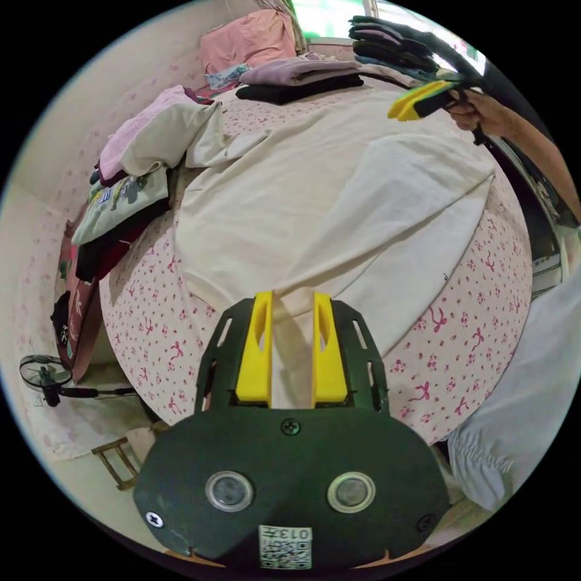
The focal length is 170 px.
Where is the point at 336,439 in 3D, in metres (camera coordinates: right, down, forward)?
(0.014, 0.046, 0.041)

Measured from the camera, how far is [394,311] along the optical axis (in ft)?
0.51

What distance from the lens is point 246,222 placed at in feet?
0.68

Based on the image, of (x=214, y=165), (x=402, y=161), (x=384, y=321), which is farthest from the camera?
(x=214, y=165)

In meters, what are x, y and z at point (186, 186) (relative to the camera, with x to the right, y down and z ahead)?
(-0.206, -0.208, 0.254)

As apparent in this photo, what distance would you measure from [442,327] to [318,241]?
17.8cm

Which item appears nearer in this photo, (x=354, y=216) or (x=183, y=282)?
(x=354, y=216)

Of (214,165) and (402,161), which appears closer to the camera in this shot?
(402,161)

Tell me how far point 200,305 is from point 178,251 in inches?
3.58

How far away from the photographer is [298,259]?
7.19 inches

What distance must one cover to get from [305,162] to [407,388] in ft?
1.09

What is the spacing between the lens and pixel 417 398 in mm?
142

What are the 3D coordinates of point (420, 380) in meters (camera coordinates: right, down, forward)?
(0.146, 0.100, 0.146)

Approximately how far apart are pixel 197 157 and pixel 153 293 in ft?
0.81

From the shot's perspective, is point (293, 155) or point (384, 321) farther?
point (293, 155)

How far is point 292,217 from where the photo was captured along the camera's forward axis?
0.20 metres

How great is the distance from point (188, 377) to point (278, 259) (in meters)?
0.20

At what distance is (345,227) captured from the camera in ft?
0.59

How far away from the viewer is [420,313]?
0.493ft

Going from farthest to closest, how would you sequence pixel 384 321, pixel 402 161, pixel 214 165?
1. pixel 214 165
2. pixel 402 161
3. pixel 384 321

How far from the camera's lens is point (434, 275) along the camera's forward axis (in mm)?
150

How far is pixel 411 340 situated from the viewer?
0.16 m

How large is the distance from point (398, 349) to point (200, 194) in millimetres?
345
